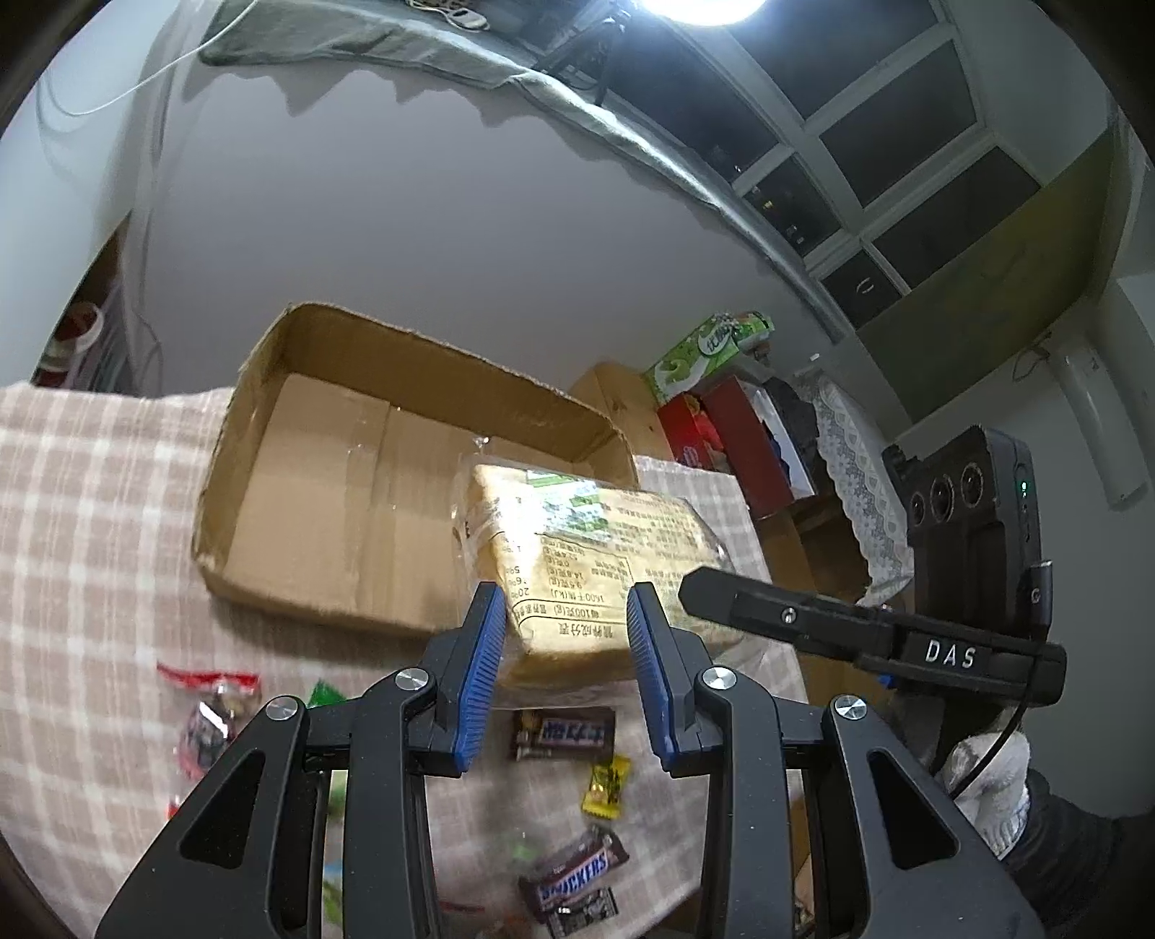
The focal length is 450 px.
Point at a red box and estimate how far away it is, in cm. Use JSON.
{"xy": [712, 433], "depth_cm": 93.2}
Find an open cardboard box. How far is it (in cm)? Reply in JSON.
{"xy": [303, 462], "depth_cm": 23.0}
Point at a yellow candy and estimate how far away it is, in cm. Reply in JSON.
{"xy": [606, 787], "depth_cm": 24.0}
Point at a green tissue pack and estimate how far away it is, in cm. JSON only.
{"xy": [704, 347], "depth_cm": 91.5}
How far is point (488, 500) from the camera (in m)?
0.144
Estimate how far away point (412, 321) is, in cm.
70.8
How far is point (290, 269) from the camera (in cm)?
51.9
